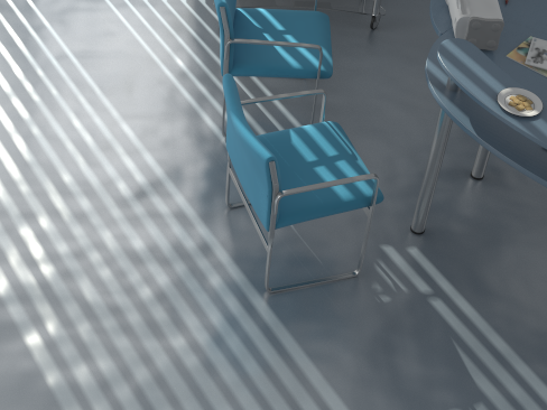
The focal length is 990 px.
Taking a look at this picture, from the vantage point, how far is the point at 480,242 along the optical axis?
4.17 metres

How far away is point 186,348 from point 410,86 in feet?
6.45

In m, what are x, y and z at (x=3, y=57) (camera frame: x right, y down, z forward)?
(-1.27, -0.70, 4.82)

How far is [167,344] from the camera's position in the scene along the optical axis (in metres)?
3.66

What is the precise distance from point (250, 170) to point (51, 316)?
0.91 meters

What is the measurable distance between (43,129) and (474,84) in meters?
2.00

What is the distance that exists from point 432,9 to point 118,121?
150 cm

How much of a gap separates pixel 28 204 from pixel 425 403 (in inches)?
70.6

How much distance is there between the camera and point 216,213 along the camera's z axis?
13.7 feet

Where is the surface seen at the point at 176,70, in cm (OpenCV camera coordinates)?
(-47, -65, 486)

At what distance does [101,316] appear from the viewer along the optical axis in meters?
3.73

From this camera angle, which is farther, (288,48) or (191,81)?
(191,81)

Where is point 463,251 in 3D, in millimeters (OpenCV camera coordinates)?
(797, 195, 4122)

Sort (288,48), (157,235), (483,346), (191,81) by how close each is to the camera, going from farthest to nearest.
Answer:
(191,81) > (288,48) > (157,235) > (483,346)

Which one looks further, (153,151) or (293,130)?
(153,151)

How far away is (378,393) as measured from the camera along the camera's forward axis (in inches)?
140

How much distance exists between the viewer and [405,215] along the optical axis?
4251 mm

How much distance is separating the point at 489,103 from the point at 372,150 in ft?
3.95

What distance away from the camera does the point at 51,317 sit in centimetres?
371

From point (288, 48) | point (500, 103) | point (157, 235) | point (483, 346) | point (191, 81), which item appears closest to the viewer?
point (500, 103)

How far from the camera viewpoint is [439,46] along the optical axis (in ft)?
11.8

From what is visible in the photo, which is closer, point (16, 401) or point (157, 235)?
point (16, 401)

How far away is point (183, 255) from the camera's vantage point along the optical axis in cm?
398
